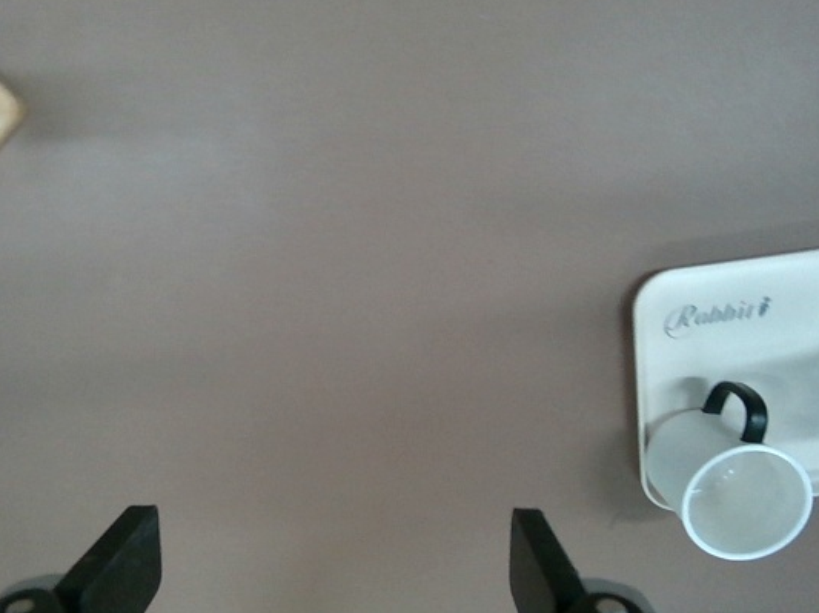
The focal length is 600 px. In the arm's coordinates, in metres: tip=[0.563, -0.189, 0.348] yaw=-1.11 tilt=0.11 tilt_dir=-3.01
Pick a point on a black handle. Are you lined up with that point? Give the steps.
Black handle: pixel (755, 427)
Going straight down, the gripper lands at: (375, 307)
Error right in the image ≈ 0.286 m
Error up in the image ≈ -0.081 m
Image right, in the arm's axes = (cos(yaw), sin(yaw)) = (cos(-1.11), sin(-1.11)) = (0.445, -0.896)
Image up, in the arm's axes = (-sin(yaw), cos(yaw)) = (0.896, 0.445)
Move = error right × image right + error up × image up = 0.286 × (0.445, -0.896) + (-0.081) × (0.896, 0.445) = (0.055, -0.292) m
Goal = tip + move = (0.563, -0.189) + (0.055, -0.292) = (0.618, -0.481) m
Length of the move = √(0.055² + (-0.292)²) = 0.297 m
Lined up (within 0.02 m)? 0.297 ≥ 0.02, so no
